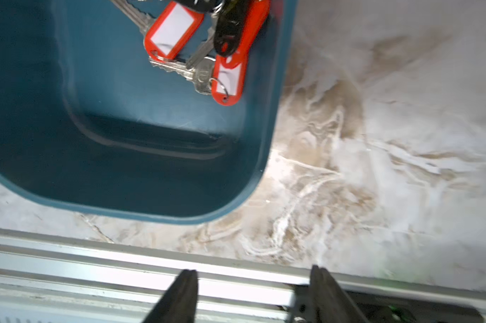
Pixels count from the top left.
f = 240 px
Prompt: Quick one: lateral offset from the jaws to the silver key at (143, 20)?
Response: Estimate: 0.079 m left.

Prompt: If the end effector travels 0.051 m straight along where it's pointed, does it stop short of the silver key at (143, 20)?
Response: Yes.

Prompt: Estimate the sideways and vertical offset of the red-tagged key at (179, 22) from the gripper's line of sight.
Response: 0.053 m left and 0.086 m up should do it.

Prompt: fingertips to the red-tagged key at (179, 22), forward component along the approach axis only?
Response: 0.116 m.

Prompt: Along the gripper frame's vertical axis, how far is the silver key at (143, 20) from where the gripper points?
Response: Should be 0.087 m up.

